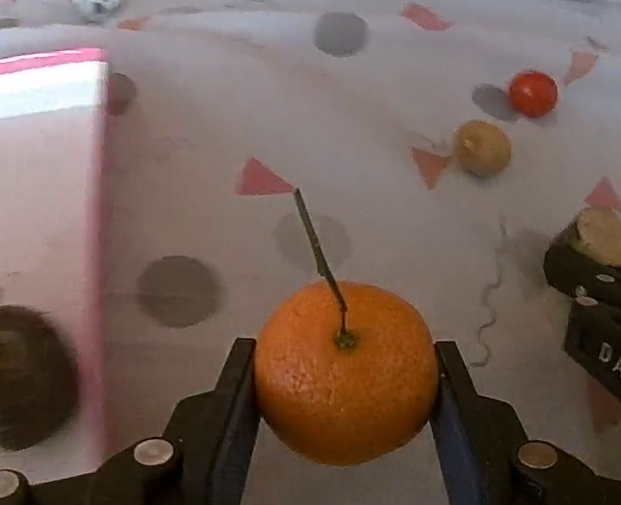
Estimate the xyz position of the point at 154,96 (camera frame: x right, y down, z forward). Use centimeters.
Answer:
(-7.7, -7.5, 23.7)

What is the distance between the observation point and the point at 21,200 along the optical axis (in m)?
0.19

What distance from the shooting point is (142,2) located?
0.30 metres

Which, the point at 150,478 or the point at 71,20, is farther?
the point at 71,20

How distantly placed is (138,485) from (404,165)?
0.20 meters

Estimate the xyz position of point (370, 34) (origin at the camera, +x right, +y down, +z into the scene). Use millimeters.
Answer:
(34, -125, 279)

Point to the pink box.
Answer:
(97, 236)

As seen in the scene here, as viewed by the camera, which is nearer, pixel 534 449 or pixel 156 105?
pixel 534 449

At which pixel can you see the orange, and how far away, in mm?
(345, 372), 97 mm

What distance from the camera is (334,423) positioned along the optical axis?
96 millimetres

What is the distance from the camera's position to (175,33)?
258 mm

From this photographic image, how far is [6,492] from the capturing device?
0.221ft

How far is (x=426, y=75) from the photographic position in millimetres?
287

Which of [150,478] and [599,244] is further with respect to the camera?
[599,244]

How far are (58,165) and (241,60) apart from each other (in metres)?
0.11

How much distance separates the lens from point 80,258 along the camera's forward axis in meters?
0.18

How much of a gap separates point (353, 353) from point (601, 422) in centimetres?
13.0

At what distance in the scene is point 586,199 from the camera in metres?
0.24

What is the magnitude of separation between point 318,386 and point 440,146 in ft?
0.61
